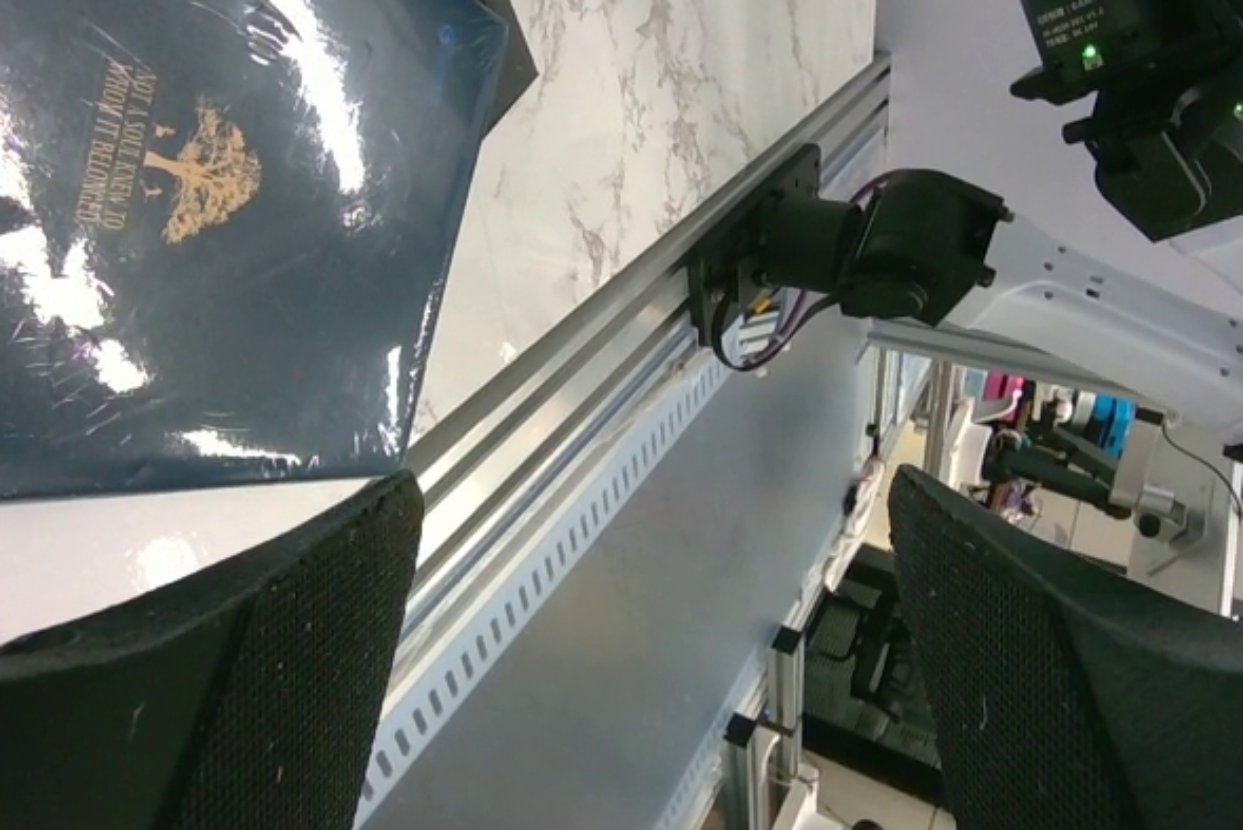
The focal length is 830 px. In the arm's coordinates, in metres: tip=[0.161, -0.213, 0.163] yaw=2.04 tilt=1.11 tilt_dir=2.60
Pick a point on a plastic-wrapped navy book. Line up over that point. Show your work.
Plastic-wrapped navy book: at (231, 98)
Where the gripper would land: (236, 351)
Gap right in the picture ~ 0.009 m
Gap up in the picture ~ 0.060 m
Picture right, in the arm's axes = (cos(yaw), sin(yaw)) = (cos(2.04), sin(2.04)) = (-0.452, 0.892)
Picture up, in the arm's axes = (-sin(yaw), cos(yaw)) = (-0.892, -0.452)
Move = gap right * picture right + gap up * picture up = 0.009 * (-0.452, 0.892) + 0.060 * (-0.892, -0.452) = (-0.058, -0.019) m
Target = tip + move = (0.161, -0.213) + (-0.058, -0.019) = (0.103, -0.232) m
Distance to move = sqrt((-0.058)**2 + (-0.019)**2) = 0.061 m
Lined up to begin with (within 0.02 m)? 0.061 >= 0.02, so no
